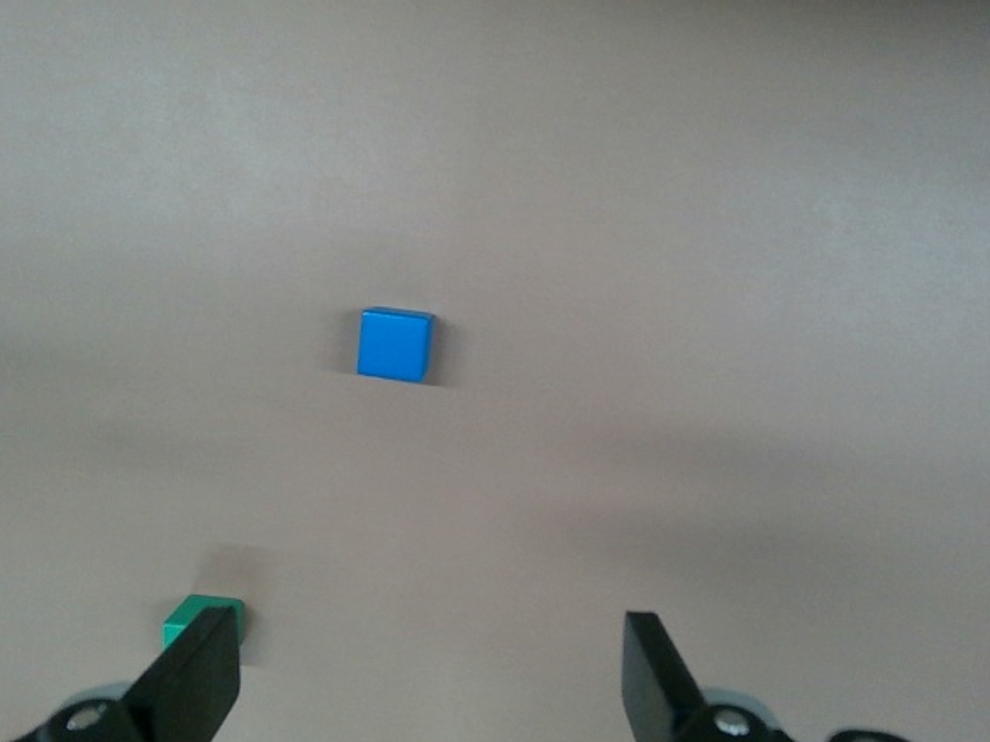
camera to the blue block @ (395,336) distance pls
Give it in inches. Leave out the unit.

19.9

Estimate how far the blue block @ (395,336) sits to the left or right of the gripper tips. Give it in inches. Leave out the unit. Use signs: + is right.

-2.0

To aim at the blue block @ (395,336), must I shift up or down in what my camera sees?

up

